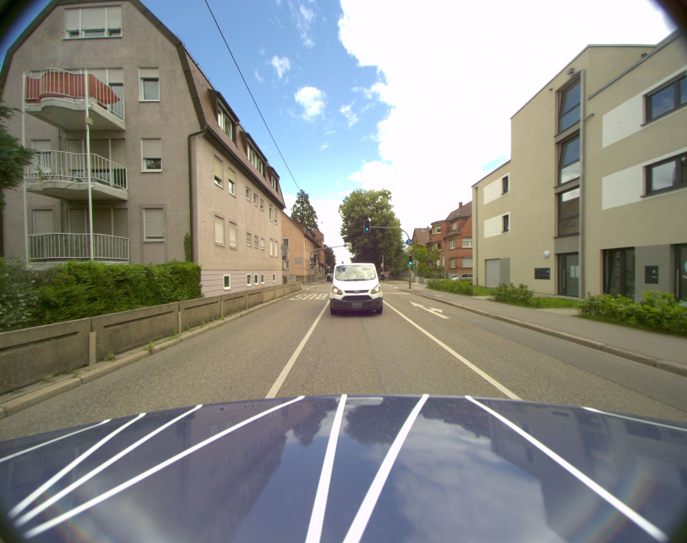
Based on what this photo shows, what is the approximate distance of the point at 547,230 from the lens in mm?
14236

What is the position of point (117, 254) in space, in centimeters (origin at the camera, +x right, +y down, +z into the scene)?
(-887, -76, 939)

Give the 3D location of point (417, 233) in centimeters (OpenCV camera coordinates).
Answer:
(1933, -1093, 6438)

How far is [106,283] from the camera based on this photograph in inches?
235

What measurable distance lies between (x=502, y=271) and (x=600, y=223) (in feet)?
24.6

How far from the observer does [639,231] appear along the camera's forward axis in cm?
979

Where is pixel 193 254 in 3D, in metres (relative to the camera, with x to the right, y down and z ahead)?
(-6.16, -0.79, 9.79)

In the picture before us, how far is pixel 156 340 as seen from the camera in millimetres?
5506

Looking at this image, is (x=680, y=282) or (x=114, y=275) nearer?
(x=114, y=275)

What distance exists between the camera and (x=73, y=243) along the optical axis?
8495 millimetres

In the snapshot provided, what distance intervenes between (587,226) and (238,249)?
18069 mm

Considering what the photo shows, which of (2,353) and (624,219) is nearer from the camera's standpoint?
(2,353)

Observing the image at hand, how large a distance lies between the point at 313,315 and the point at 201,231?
234 inches

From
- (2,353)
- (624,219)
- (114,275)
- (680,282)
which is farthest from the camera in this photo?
(624,219)

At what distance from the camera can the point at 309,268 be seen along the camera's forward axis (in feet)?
130

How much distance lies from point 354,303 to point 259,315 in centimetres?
422

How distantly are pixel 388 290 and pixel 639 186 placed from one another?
49.5ft

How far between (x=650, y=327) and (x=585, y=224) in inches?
349

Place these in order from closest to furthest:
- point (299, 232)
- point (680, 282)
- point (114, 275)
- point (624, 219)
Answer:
point (114, 275), point (680, 282), point (624, 219), point (299, 232)

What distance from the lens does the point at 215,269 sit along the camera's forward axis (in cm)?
1124

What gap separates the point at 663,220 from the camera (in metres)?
9.01

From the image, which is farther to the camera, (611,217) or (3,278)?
(611,217)

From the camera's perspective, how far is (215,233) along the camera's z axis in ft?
37.1
